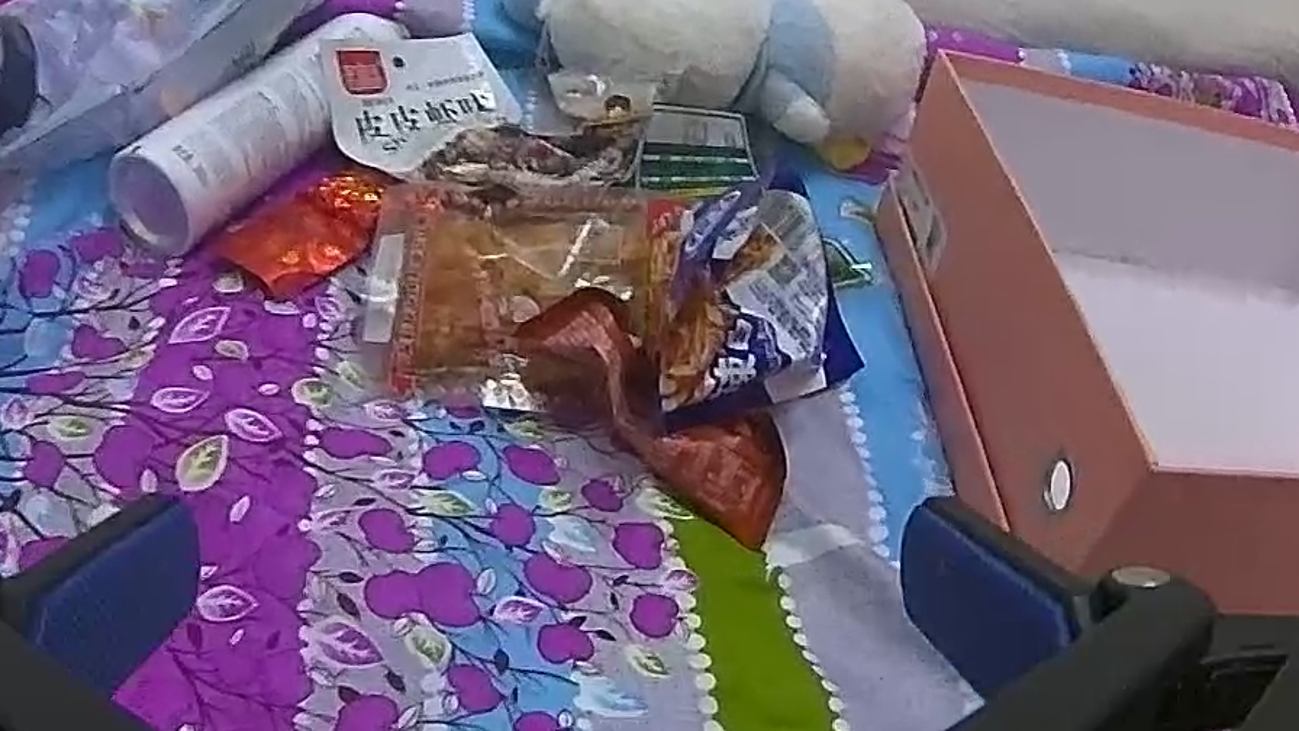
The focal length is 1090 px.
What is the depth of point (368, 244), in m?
0.531
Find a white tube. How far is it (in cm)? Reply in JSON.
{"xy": [212, 157], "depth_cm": 50.6}
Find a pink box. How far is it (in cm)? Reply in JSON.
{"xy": [1195, 341], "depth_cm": 56.8}
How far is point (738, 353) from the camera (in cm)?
44.5
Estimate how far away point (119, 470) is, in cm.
39.2
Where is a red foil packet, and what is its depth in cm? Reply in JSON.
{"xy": [318, 229], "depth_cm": 52.8}
